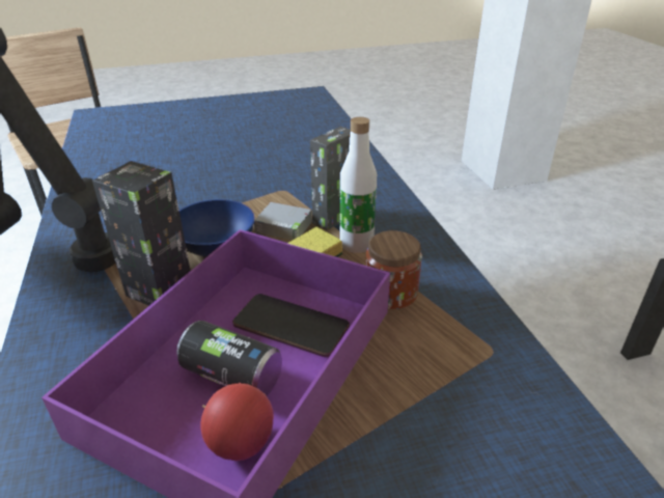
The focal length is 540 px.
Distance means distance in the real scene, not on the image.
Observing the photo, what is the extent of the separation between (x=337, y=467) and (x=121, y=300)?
44.3 cm

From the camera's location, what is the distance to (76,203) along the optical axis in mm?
827

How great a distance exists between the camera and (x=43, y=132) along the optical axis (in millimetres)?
799

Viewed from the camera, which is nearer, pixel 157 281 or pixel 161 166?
pixel 157 281

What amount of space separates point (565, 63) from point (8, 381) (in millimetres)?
2676

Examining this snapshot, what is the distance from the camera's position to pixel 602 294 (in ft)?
7.192

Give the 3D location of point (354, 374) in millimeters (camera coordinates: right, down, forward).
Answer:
(30, 166, 717)

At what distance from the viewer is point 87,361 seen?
0.636 meters

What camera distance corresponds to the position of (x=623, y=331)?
2.014 m

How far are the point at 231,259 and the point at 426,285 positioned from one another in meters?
0.316

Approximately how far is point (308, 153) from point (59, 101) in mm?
1745

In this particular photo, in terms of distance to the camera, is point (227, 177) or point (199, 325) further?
point (227, 177)

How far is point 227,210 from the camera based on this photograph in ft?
3.285

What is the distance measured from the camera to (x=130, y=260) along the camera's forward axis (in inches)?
31.11

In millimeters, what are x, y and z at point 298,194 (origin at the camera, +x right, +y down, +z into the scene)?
(-70, -113, 1119)

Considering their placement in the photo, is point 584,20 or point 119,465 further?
point 584,20

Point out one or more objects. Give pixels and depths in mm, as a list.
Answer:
- box [328, 175]: 942 mm
- jar [398, 264]: 771 mm
- bowl [213, 224]: 1001 mm
- phone [292, 325]: 779 mm

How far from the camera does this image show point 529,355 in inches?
29.29
